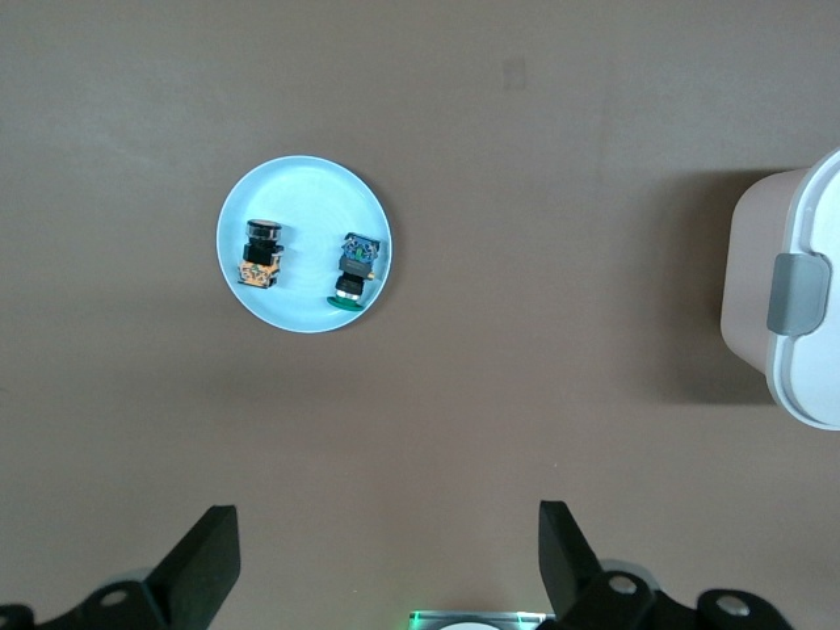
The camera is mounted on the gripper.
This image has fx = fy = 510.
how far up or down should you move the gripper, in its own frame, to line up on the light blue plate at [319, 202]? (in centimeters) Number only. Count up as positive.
15.3
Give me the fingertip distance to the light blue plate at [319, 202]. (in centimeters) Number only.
42.9
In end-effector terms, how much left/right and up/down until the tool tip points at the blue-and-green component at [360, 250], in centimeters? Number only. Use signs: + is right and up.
(-5.6, 10.3)
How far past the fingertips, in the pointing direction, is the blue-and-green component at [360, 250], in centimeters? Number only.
37.0
